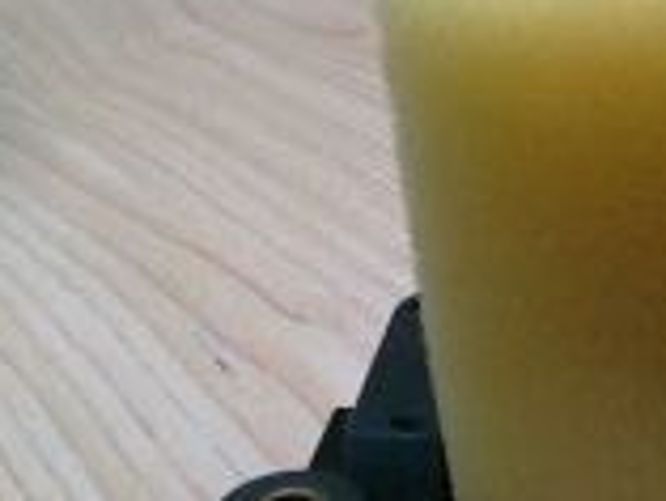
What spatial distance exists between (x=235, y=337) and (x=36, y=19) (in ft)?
0.615

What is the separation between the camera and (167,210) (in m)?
0.268

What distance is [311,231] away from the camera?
25.0 centimetres

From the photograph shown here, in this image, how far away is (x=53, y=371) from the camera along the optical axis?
0.754 feet

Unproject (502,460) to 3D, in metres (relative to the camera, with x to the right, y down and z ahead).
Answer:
(0.011, 0.014, 0.060)

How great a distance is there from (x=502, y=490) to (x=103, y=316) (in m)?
0.190

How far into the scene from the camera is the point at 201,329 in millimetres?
231

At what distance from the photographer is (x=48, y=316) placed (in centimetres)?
24.4

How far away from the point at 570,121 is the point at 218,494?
16.7 cm

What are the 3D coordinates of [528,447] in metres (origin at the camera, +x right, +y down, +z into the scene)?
(0.013, 0.013, 0.058)

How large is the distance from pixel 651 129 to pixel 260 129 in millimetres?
254

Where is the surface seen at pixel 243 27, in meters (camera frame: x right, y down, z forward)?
(-0.028, -0.075, 0.335)

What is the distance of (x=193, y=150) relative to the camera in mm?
286

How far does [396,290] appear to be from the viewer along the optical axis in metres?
0.228

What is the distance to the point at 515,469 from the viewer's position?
2.37 inches

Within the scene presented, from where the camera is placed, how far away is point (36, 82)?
0.331m

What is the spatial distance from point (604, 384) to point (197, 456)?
0.161 m
